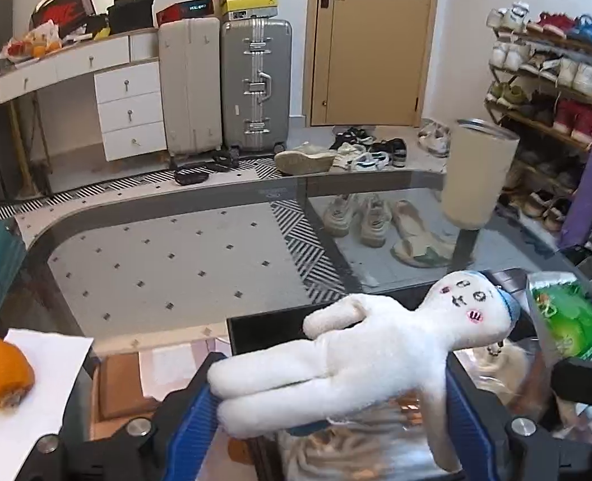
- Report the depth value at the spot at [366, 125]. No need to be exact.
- 95 in
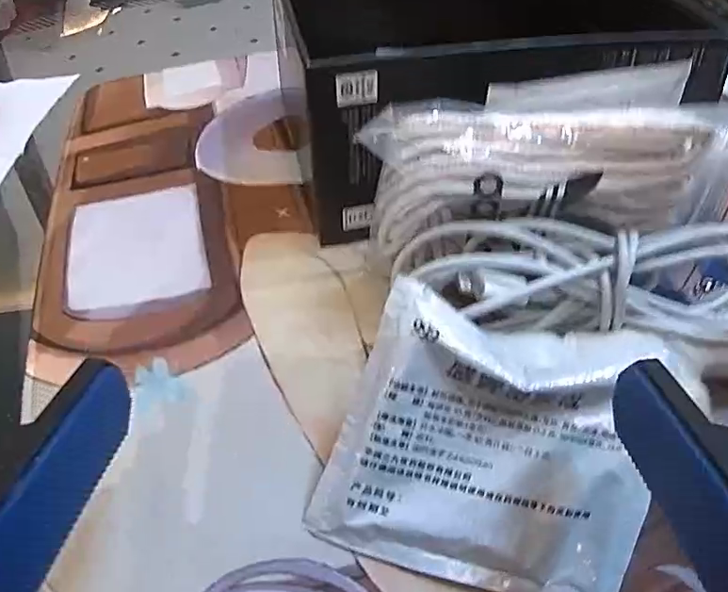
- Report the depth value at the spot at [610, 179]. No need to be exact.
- 6 in
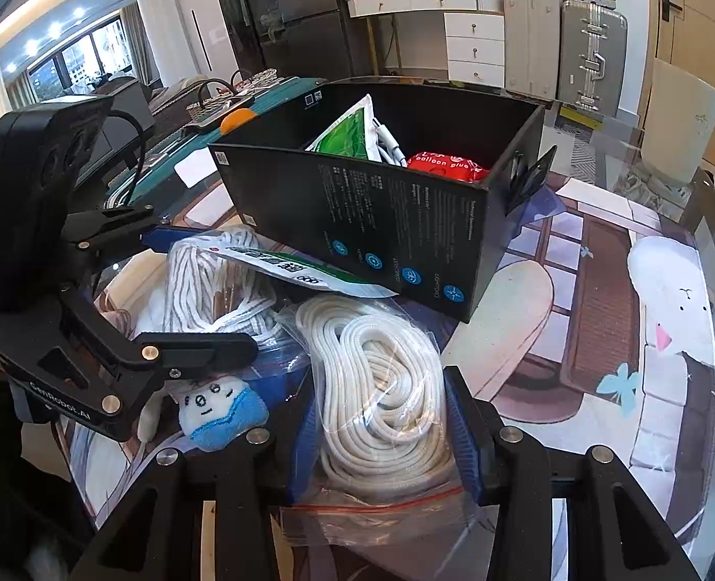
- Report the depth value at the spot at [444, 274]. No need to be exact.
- 5 in
